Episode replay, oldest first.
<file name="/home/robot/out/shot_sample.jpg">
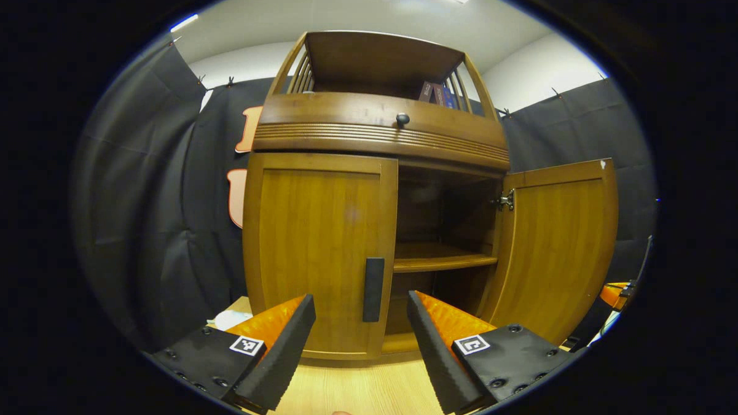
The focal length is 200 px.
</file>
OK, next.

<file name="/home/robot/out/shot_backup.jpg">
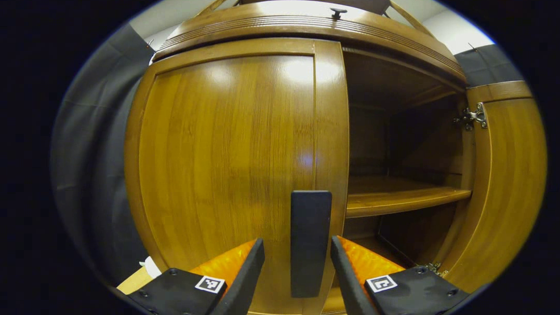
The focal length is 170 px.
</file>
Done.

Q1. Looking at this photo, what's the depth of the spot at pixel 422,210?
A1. 10.8 inches.

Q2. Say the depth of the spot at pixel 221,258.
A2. 3.6 inches.

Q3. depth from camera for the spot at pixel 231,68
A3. 6.1 inches.

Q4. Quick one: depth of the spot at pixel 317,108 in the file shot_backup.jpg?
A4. 5.9 inches.

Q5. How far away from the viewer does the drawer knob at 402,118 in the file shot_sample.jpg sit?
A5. 13.3 inches.

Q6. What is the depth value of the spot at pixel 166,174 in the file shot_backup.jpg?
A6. 6.1 inches.

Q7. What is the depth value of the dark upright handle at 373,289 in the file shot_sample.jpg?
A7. 12.3 inches.

